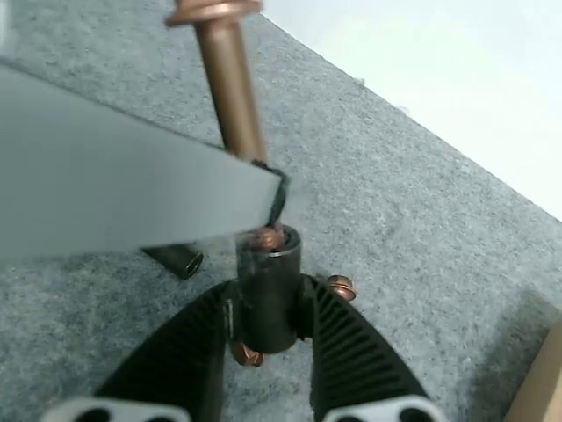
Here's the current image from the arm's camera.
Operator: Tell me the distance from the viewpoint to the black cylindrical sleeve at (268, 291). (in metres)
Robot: 0.112
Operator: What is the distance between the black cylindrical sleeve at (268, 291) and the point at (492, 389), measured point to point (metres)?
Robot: 0.199
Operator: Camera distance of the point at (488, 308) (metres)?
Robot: 0.286
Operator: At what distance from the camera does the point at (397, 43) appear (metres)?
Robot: 0.436
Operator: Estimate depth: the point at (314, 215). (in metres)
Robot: 0.292
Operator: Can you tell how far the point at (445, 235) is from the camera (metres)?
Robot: 0.328
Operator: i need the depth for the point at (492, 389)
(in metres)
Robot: 0.239
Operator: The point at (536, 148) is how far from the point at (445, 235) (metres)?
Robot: 0.159
